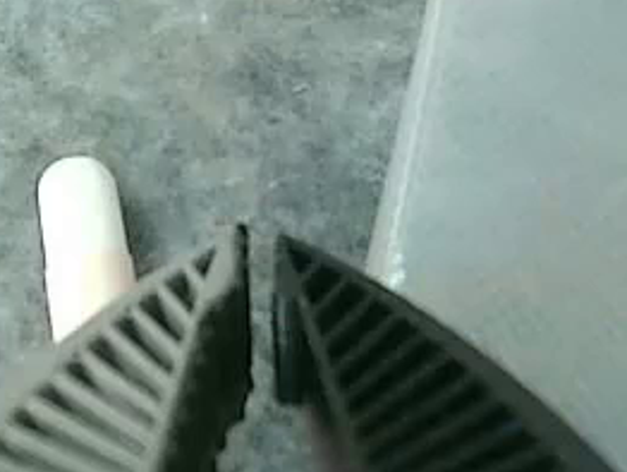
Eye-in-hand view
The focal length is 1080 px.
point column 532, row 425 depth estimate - 0.098 metres
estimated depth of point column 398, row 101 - 0.162 metres
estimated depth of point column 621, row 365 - 0.147 metres
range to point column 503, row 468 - 0.093 metres
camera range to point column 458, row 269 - 0.152 metres
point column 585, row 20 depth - 0.153 metres
